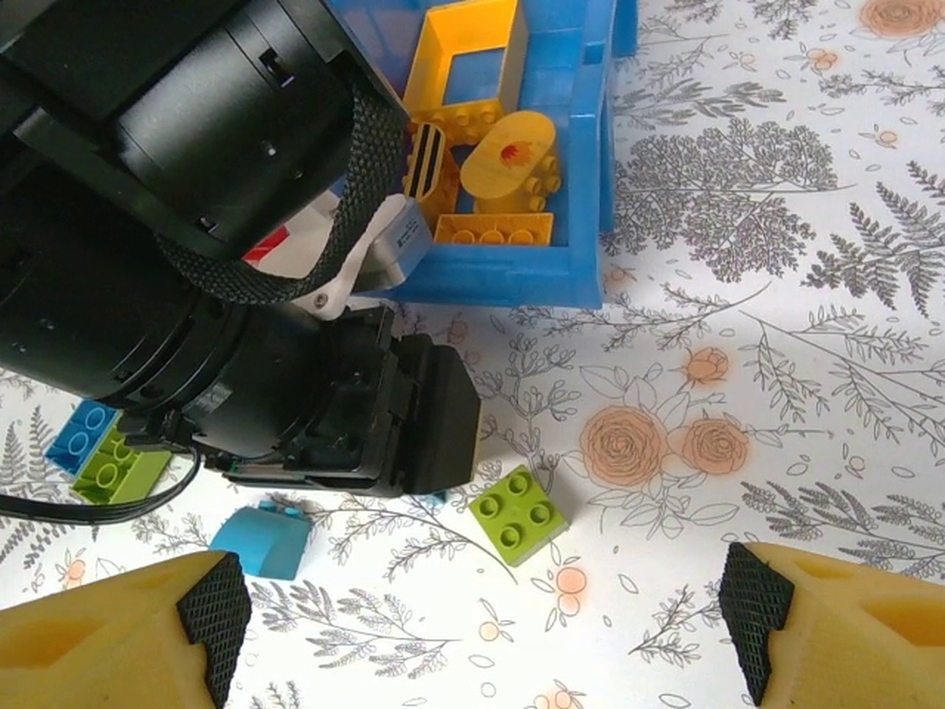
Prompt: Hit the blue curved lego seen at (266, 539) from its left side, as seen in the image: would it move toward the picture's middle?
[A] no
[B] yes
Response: [B]

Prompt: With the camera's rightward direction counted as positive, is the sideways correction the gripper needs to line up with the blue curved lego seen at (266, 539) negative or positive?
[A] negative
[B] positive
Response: [A]

